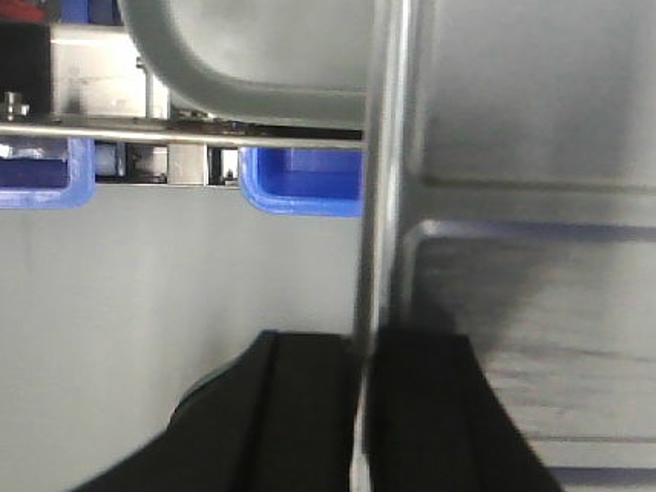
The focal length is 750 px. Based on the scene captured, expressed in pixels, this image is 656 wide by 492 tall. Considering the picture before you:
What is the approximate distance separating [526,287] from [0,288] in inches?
38.10

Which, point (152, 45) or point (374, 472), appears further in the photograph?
point (152, 45)

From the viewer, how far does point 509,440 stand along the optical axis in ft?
0.29

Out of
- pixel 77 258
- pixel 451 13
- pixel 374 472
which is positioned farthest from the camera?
pixel 77 258

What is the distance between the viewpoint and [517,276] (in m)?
0.13

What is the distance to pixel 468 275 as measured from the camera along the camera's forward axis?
13.1 centimetres

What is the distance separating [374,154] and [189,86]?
0.13 meters

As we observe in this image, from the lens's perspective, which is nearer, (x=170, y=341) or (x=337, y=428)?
(x=337, y=428)

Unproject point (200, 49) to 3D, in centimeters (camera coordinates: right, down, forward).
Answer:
(-4.1, -6.3, 24.4)

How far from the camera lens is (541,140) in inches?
4.93

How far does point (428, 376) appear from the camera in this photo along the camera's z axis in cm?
10.2

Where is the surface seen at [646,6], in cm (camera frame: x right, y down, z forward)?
(5.1, -3.8, 12.0)

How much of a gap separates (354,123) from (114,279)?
2.630 ft

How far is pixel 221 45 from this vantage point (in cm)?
24.4

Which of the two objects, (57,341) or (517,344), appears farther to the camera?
(57,341)

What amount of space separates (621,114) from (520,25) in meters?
0.02

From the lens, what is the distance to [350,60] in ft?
0.82

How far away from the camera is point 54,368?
100.9 centimetres

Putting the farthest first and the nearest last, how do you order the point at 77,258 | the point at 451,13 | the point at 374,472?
the point at 77,258 → the point at 451,13 → the point at 374,472

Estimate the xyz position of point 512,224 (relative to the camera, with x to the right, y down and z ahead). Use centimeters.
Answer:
(3.2, -0.4, 12.9)

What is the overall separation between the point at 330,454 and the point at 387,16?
2.69 inches

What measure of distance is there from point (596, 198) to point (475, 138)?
0.02 metres

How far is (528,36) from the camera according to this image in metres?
0.12
